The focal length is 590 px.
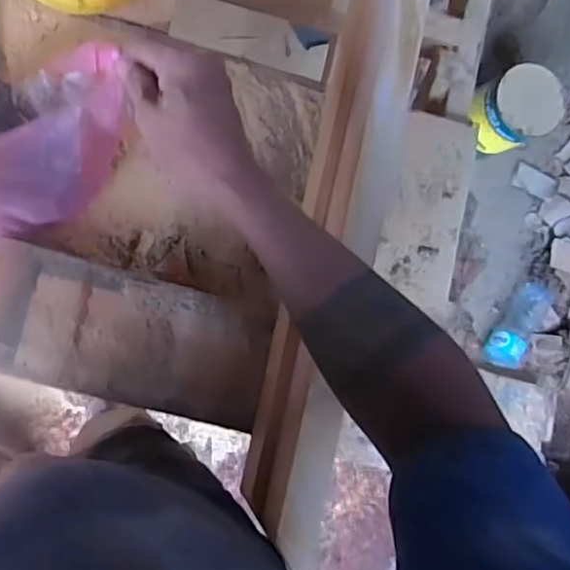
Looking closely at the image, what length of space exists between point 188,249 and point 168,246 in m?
0.02

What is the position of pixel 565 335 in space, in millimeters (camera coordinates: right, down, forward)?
(674, 120, 1616)

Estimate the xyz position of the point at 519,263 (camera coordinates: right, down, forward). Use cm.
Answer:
(56.7, -6.0, 160.5)

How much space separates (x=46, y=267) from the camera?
49.8 centimetres

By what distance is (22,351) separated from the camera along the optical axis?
49.2cm

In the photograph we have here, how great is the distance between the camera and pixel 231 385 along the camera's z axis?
0.55 metres

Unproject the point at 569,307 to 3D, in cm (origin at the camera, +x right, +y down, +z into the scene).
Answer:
(68.4, 5.2, 161.6)

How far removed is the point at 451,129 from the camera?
65.9 cm

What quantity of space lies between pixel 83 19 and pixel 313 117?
0.25 meters

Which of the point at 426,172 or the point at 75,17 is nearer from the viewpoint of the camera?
the point at 75,17

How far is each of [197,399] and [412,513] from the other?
23.5cm

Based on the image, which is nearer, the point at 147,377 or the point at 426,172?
the point at 147,377

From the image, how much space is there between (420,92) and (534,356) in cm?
109.4

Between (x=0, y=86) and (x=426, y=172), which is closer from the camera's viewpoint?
(x=0, y=86)

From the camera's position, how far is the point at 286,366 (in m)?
0.52

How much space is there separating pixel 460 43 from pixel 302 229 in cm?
41.9

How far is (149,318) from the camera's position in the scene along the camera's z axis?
53.5cm

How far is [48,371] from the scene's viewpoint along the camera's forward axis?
0.50 m

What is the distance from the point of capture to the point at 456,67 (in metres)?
0.69

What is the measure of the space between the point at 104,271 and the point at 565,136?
4.838ft

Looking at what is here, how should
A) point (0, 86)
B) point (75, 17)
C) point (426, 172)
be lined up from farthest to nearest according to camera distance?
1. point (426, 172)
2. point (75, 17)
3. point (0, 86)

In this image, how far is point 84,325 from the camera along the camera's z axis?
0.51 meters

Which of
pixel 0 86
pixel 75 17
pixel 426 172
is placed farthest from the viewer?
pixel 426 172
